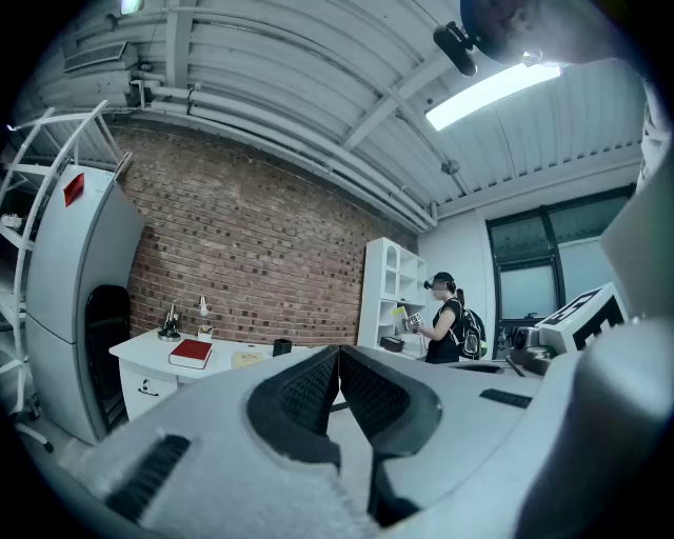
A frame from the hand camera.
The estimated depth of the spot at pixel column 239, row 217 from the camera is 1.17 m.
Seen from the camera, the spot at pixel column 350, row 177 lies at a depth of 1.59 m.
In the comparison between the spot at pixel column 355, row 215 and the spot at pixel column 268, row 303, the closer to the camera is the spot at pixel column 268, row 303.
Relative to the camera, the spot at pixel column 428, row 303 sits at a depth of 2.04 m.
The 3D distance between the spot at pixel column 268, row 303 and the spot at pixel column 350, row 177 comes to 1.51 m.
